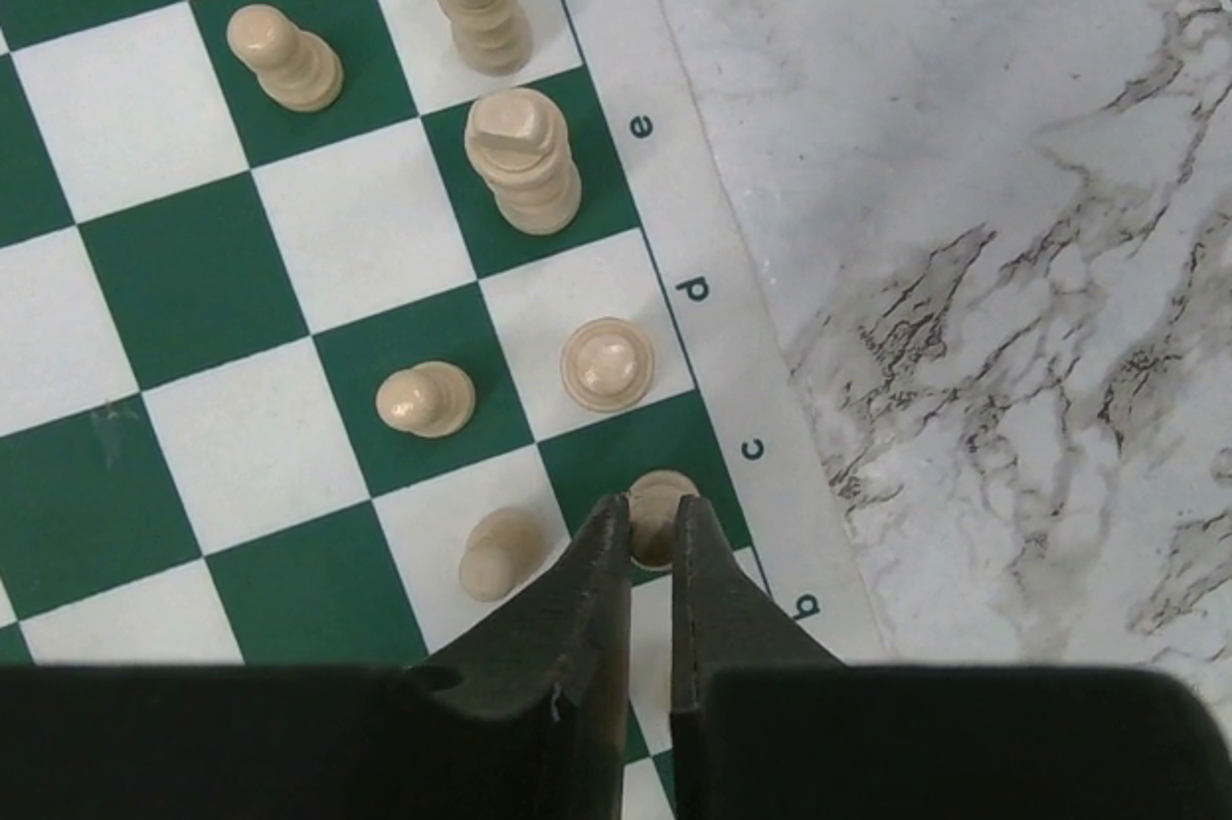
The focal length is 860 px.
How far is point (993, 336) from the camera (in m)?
0.195
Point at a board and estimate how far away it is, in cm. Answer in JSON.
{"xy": [163, 257], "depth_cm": 17.7}
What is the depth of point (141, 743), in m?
0.032
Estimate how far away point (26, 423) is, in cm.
17.5
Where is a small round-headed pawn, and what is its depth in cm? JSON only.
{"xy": [426, 396], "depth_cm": 15.9}
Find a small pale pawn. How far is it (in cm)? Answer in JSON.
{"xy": [606, 352], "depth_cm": 13.9}
